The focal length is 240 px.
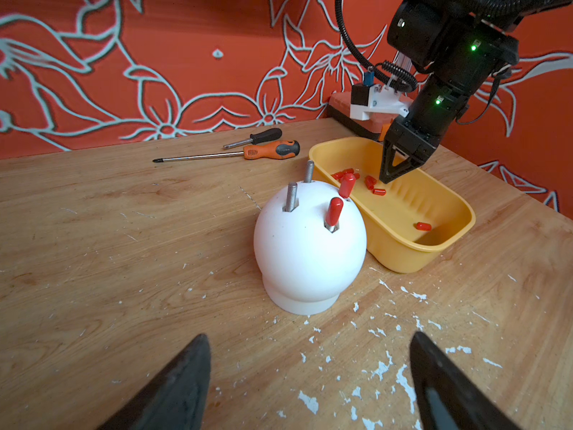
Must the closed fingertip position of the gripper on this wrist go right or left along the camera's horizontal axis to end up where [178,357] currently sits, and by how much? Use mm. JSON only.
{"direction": "left", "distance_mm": 45}

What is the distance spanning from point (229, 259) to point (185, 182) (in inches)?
6.55

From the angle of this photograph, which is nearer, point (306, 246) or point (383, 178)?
point (306, 246)

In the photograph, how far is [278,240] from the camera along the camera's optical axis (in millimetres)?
211

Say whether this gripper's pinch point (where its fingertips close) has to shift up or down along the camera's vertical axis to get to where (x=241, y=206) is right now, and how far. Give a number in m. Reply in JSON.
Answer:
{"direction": "up", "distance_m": 0.060}

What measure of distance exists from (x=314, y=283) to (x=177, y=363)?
0.468 feet

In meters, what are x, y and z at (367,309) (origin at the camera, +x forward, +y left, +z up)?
(0.275, -0.096, -0.102)

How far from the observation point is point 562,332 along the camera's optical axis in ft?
0.89

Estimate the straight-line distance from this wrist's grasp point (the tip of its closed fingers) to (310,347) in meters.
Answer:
0.17

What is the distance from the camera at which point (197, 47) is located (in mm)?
460

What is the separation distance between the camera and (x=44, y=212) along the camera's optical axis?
1.095 feet

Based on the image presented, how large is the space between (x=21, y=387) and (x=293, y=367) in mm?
212

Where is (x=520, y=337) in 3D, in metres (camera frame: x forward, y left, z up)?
(0.264, -0.278, -0.136)

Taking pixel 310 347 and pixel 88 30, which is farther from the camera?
pixel 88 30

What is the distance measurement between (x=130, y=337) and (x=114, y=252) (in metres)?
0.11

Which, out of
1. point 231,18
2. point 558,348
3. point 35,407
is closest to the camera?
point 35,407

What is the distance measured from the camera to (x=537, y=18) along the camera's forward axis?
0.47 meters

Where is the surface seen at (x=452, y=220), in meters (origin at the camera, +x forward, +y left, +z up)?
(0.342, -0.251, -0.007)

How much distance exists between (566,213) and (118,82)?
97.4 cm

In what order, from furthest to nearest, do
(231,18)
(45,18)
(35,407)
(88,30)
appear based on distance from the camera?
1. (231,18)
2. (88,30)
3. (45,18)
4. (35,407)

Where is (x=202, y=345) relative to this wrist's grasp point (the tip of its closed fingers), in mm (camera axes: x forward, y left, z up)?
(-3, 40, 3)

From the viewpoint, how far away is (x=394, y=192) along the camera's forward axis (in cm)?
42.6

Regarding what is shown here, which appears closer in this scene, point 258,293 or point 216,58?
point 258,293

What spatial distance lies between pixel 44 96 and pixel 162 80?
0.17m

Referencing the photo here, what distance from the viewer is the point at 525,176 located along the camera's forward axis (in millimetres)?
557

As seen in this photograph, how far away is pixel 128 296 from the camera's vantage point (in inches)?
10.48

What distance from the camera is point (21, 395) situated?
20.7 centimetres
